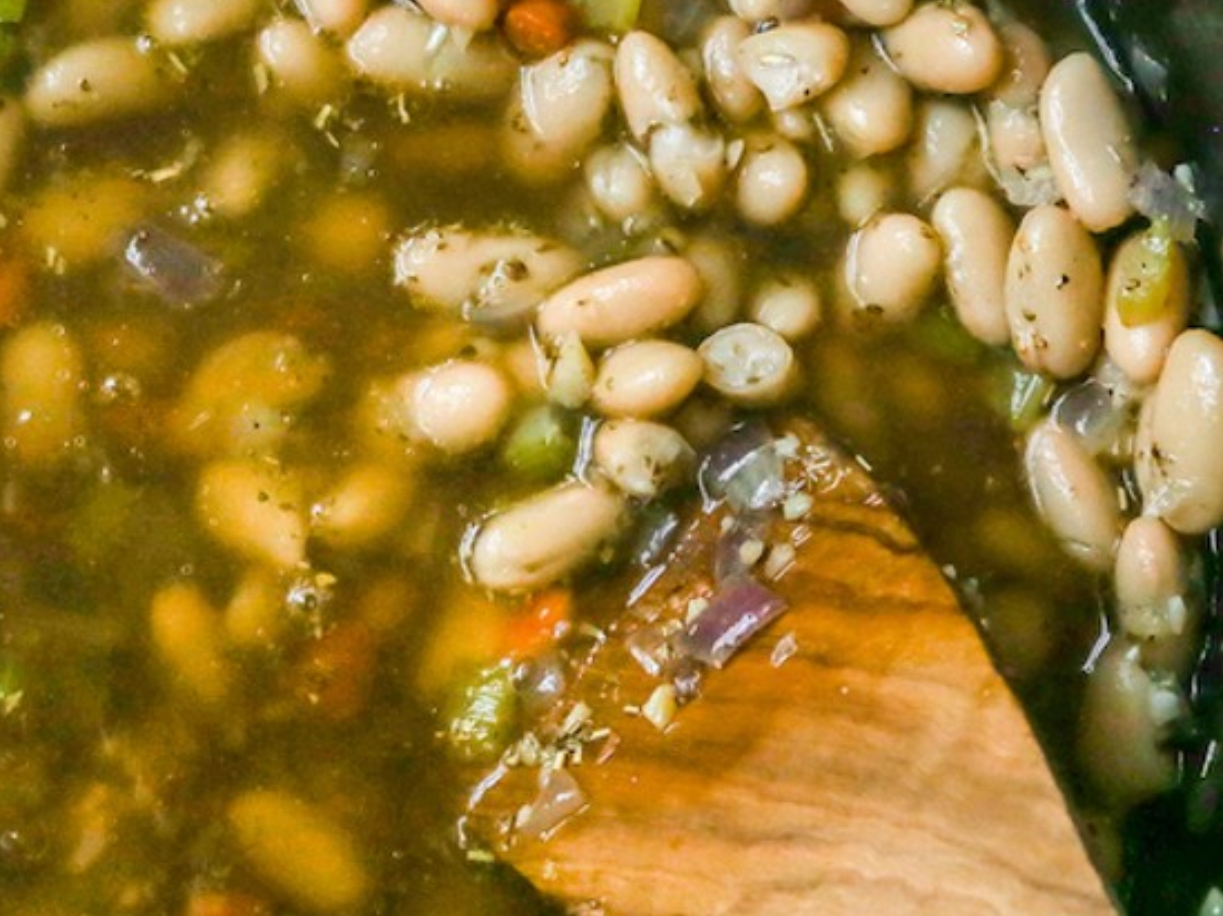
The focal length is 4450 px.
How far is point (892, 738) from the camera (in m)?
0.386
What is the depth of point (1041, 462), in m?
0.400
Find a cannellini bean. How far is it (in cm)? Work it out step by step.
Pixel: (1197, 433)
Edges: (1184, 533), (1208, 333)
Size in the image = √((1208 - 1184)² + (533 - 333)²) = 201 px
Actual size ≈ 1.8 cm
Depth = focal length × actual size / size in the image = 4450 × 1.8 / 201 = 39.9 cm
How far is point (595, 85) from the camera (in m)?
0.398
